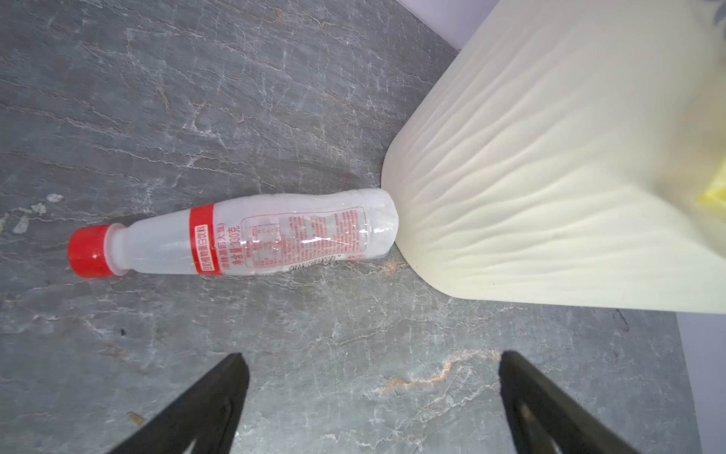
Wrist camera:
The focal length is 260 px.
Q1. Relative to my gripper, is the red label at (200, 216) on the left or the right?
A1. left

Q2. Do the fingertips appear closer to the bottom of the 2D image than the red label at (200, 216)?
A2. Yep

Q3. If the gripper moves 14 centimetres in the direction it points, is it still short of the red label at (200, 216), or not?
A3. Nope

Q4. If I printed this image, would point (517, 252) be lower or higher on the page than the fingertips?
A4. Higher

